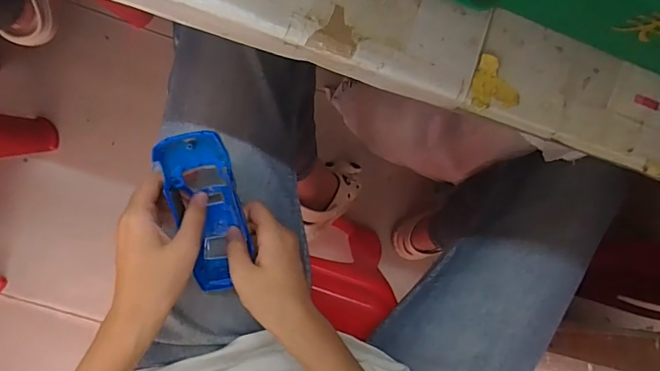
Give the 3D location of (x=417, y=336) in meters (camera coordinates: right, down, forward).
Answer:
(0.088, 0.153, 0.456)

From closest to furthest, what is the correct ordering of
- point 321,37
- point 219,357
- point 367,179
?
point 321,37
point 219,357
point 367,179

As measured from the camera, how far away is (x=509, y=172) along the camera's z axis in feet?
1.912

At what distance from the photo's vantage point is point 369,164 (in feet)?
3.318

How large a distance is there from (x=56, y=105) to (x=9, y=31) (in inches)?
10.08

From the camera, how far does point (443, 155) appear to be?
2.210 ft

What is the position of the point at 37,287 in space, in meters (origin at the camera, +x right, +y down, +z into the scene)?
(-0.615, 0.214, 0.948)

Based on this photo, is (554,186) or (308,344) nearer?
(308,344)

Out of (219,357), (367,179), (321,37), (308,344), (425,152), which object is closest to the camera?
(321,37)

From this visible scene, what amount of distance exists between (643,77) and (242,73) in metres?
0.307

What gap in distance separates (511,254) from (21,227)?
36.50 inches

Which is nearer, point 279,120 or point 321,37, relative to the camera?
point 321,37

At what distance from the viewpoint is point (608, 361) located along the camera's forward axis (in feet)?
1.599

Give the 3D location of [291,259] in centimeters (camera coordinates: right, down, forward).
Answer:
(-3.1, 5.9, 36.0)

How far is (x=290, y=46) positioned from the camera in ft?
0.771

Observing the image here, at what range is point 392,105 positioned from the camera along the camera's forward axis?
743 mm

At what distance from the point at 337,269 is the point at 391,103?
0.300 metres

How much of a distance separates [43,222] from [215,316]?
0.730 meters

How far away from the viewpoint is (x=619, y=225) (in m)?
0.797

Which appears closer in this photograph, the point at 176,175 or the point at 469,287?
the point at 176,175

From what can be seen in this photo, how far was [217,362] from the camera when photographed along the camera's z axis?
0.375m

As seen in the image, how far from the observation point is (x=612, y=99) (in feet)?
0.813

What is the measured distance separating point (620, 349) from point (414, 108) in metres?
0.406
